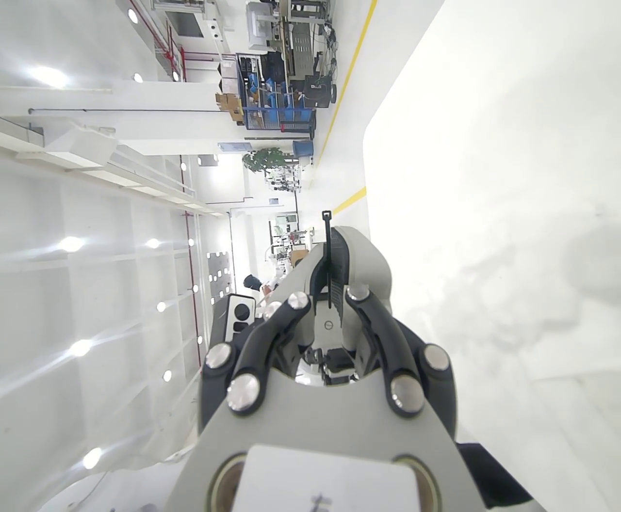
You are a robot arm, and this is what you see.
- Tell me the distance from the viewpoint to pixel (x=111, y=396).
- about 396 cm
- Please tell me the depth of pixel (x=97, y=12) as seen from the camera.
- about 406 cm
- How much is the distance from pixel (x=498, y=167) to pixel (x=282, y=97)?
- about 482 cm
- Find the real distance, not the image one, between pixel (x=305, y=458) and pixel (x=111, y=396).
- about 627 cm
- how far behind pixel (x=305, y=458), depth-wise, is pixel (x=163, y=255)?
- about 571 cm
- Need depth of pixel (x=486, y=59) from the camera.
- about 24 cm
